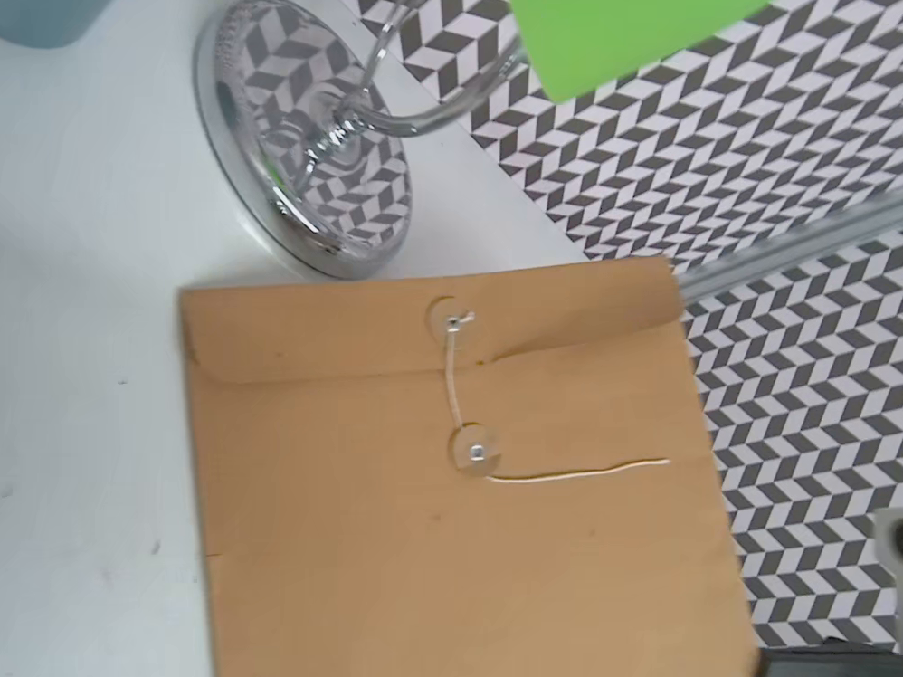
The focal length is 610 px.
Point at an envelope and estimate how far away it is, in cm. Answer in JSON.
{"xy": [461, 627], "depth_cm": 26.0}
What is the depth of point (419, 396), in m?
0.28
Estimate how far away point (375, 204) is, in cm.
39.4
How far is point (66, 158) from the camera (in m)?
0.25
